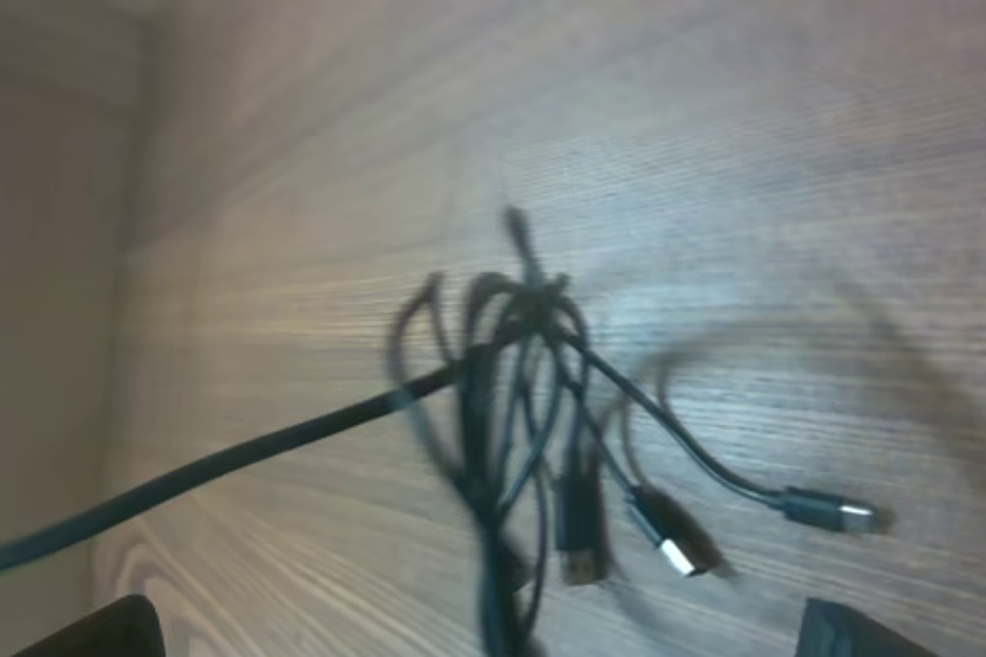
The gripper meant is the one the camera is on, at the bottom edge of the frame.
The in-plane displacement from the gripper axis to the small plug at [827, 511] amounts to 9.2 centimeters to the right and 3.9 centimeters down.
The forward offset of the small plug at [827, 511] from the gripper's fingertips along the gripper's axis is 8.5 centimeters.
